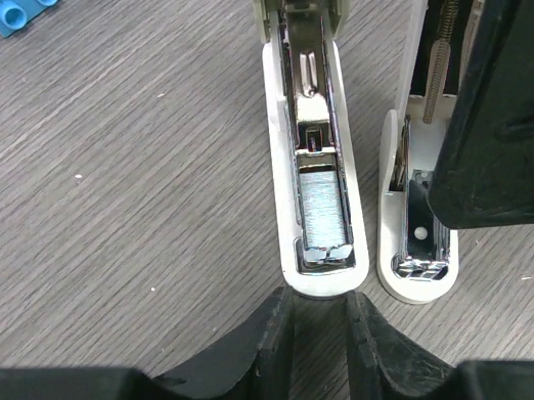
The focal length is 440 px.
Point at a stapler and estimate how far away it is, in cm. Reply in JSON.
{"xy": [318, 210], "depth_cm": 14.0}
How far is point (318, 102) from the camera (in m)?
0.14
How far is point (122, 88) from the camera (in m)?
0.17
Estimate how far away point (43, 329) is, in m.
0.15
